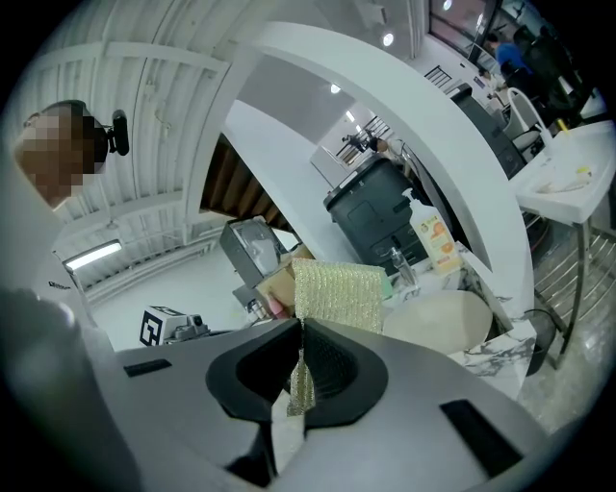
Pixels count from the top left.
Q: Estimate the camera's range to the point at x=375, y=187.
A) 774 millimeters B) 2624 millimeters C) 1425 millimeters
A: A
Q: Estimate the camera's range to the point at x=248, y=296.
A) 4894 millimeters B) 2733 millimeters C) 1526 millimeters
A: B
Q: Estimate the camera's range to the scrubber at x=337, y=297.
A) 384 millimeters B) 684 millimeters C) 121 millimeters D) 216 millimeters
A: C
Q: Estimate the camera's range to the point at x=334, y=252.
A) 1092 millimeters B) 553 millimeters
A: A
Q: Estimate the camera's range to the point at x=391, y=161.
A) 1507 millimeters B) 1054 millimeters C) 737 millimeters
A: C
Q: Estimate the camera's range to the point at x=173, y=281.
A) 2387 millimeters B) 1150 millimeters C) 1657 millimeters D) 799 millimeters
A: A
